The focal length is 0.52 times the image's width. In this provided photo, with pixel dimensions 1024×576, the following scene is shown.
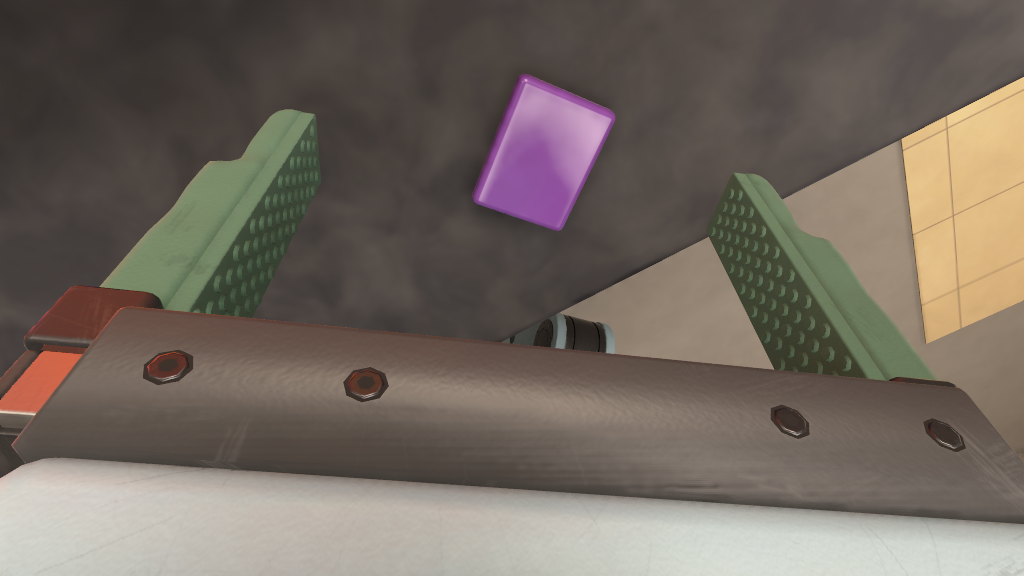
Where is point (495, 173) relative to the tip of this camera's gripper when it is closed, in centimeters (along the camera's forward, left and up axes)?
(9.9, 1.2, 2.2)

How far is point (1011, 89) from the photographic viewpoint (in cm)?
106.3

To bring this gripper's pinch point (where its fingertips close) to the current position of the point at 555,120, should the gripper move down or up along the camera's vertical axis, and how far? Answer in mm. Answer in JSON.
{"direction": "up", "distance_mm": 43}

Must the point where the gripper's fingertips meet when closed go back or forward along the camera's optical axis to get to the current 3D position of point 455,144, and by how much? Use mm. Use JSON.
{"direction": "forward", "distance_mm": 100}

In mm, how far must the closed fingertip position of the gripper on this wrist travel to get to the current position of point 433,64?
110

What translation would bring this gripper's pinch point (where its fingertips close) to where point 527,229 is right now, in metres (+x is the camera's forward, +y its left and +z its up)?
(0.126, -0.004, -0.001)

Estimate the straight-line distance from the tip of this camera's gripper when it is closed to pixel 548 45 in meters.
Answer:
0.11

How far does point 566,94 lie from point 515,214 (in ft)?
0.19

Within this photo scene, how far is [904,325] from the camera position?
1.36m

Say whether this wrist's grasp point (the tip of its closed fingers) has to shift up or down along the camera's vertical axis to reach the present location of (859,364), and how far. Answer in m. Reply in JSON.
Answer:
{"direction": "down", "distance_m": 0.044}

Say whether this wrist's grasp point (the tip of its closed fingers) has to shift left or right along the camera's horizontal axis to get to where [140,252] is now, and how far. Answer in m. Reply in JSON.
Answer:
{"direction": "left", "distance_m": 0.065}

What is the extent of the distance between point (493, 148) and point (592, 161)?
0.05m

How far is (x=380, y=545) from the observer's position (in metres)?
0.05

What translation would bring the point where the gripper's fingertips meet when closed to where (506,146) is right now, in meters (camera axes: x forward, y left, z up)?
(0.093, 0.007, 0.032)

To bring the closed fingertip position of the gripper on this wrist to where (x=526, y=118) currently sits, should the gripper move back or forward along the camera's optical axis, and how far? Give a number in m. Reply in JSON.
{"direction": "forward", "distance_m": 0.088}

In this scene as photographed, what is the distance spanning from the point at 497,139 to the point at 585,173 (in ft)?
0.15

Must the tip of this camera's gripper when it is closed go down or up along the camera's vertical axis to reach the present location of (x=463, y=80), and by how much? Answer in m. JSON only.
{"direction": "up", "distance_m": 0.059}

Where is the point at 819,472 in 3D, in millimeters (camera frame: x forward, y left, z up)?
(61, -34, -21)

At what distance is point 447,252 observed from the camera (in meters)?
0.28

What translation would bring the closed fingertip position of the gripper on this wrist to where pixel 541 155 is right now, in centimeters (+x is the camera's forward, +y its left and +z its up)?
(9.7, -0.9, 2.9)
